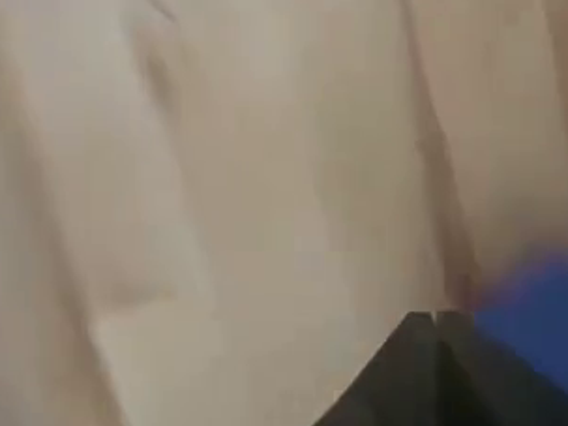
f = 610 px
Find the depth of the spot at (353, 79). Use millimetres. Approx. 206 mm.
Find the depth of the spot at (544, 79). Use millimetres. Approx. 201 mm.
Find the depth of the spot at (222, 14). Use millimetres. Approx. 206 mm.
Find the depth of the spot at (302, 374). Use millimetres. Approx. 225 mm.
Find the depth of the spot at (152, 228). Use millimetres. Approx. 220 mm.
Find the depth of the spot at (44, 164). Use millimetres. Approx. 219 mm.
